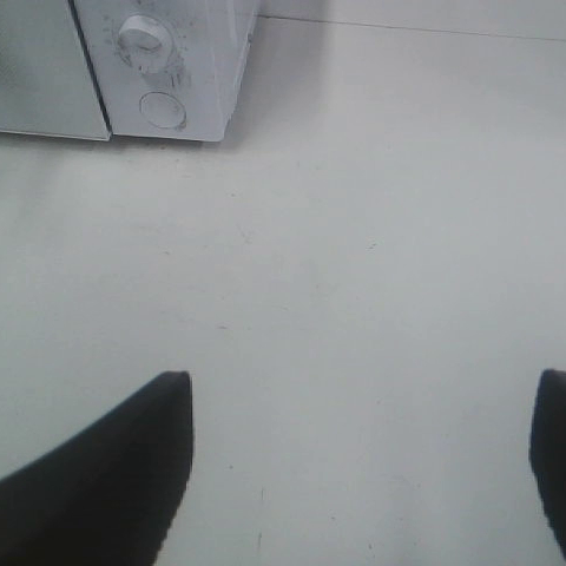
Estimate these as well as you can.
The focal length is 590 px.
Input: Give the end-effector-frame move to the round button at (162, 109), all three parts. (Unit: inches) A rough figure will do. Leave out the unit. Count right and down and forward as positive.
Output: (-6, -1, 16)
